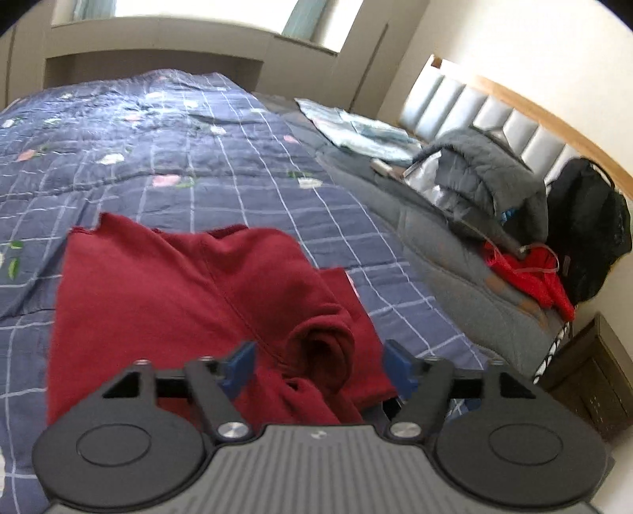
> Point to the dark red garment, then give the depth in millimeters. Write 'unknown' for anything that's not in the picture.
[190, 301], 198 mm
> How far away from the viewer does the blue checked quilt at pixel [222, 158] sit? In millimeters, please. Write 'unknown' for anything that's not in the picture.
469 mm
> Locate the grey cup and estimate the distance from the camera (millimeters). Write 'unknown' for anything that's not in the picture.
unknown
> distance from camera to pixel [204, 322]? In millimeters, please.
189 mm
